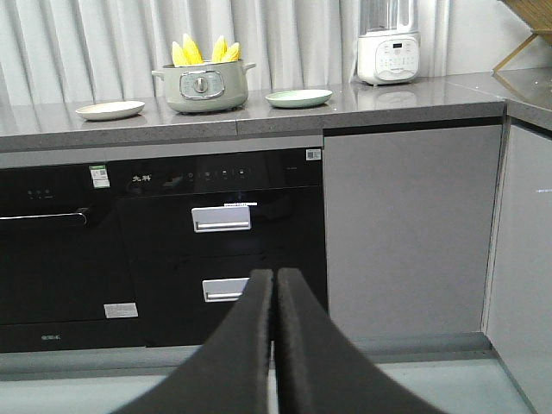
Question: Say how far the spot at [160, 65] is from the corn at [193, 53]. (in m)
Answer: 0.42

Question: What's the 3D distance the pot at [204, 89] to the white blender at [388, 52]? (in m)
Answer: 0.66

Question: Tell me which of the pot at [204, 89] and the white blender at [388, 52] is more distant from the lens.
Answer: white blender

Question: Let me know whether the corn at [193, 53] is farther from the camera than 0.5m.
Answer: Yes.

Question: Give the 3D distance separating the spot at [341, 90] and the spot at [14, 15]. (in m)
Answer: 1.29

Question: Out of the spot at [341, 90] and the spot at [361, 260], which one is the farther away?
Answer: spot at [341, 90]

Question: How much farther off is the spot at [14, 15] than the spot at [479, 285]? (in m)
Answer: 0.37

